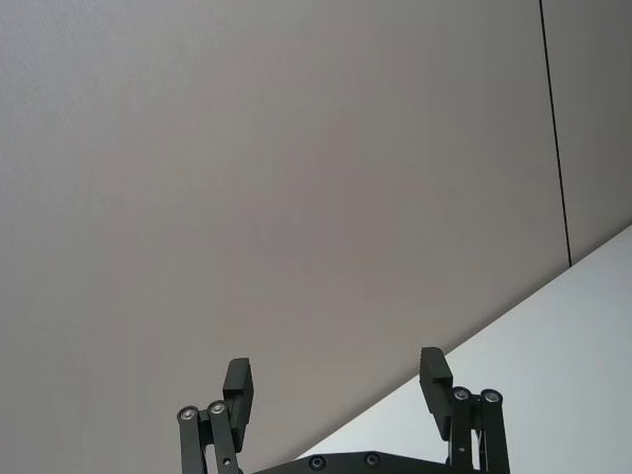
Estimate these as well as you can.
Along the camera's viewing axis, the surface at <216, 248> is 33 cm out.
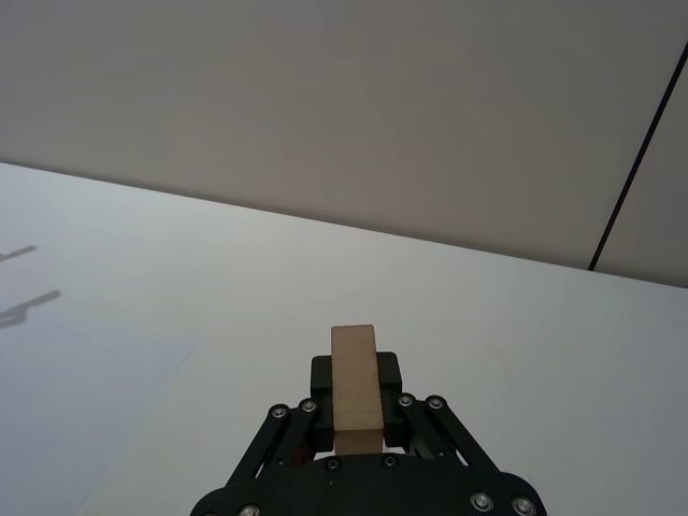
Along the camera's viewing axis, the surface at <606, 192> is 36 cm out.
